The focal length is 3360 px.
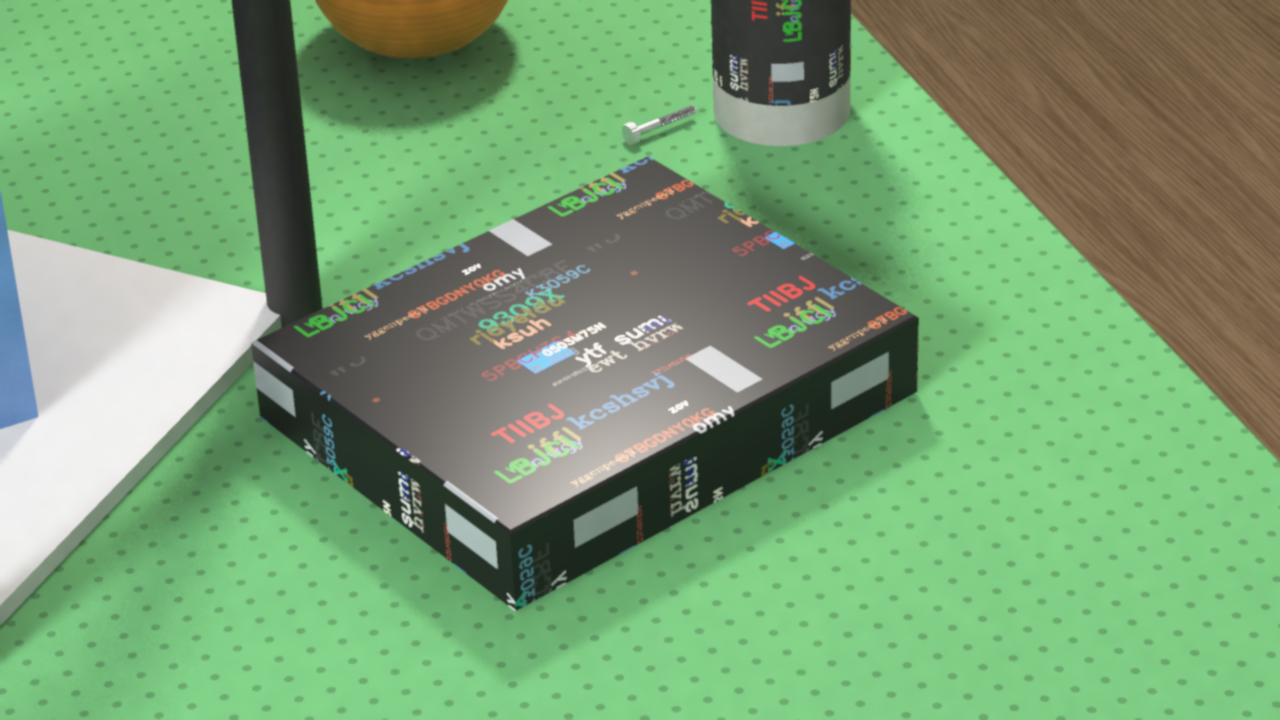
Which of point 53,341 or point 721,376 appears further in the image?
point 53,341

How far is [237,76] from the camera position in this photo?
1128 millimetres

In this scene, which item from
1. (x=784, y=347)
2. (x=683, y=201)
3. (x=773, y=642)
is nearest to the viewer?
(x=773, y=642)

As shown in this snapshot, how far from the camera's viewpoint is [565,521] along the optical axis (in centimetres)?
88.8

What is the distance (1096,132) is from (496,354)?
136.7 cm

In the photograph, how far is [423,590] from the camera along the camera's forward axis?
0.900 metres

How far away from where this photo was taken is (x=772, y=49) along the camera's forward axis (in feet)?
3.477

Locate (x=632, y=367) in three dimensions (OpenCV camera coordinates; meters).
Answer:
(-0.002, 0.002, 0.934)

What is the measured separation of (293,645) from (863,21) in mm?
1559

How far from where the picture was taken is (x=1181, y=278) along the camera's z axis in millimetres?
2109

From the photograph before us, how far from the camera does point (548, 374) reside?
93.3cm

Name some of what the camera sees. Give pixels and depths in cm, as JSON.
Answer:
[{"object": "box", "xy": [584, 376], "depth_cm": 93.1}]

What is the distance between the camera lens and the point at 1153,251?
7.004 feet

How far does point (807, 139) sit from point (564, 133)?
0.079 meters

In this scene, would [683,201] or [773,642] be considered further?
[683,201]

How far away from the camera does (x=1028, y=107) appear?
228.5cm

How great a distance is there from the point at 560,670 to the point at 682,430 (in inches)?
3.11

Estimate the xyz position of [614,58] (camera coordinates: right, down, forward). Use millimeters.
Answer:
(-9, -101, 1130)
